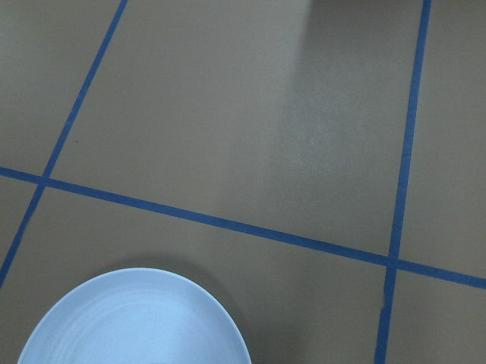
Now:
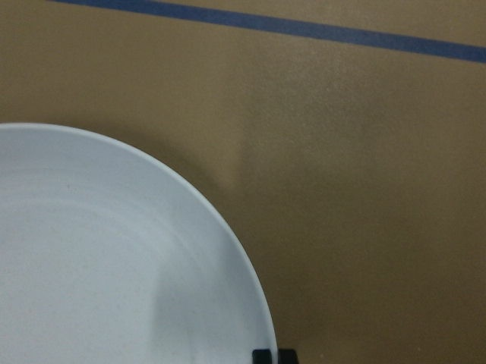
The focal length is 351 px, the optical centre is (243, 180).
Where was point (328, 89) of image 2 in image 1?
[281, 273]
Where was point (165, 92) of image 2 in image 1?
[191, 270]
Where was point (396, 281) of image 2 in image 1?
out of view
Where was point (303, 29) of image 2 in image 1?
[269, 234]
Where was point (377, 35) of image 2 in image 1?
[309, 241]
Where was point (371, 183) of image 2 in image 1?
[302, 331]
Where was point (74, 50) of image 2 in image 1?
[141, 241]
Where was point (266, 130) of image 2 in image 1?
[246, 296]
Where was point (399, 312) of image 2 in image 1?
out of view
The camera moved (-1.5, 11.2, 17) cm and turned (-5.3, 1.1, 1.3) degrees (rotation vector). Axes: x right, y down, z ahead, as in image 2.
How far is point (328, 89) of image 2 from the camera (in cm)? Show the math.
Same point in image 1: (281, 273)
Lens distortion: small
Corrected for the turn = (281, 273) rotated by (5.3, -1.1, -1.3) degrees = (275, 238)
Parallax in y = 238 − 89 = 149 px
Pixels from centre = 238 − 180 = 58 px
Depth = (focal length × move down − pixels from centre × move ahead) / parallax = (351 × 11.2 − 58 × 17) / 149 = (3931.2 − 986) / 149 = 2945.2 / 149 = 19.8 cm
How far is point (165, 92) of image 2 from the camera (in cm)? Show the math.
Same point in image 1: (191, 270)
Lens distortion: small
Corrected for the turn = (191, 270) rotated by (5.3, -1.1, -1.3) degrees = (187, 238)
Parallax in y = 238 − 92 = 146 px
Pixels from centre = 238 − 180 = 58 px
Depth = (focal length × move down − pixels from centre × move ahead) / parallax = (351 × 11.2 − 58 × 17) / 146 = (3931.2 − 986) / 146 = 2945.2 / 146 = 20.2 cm
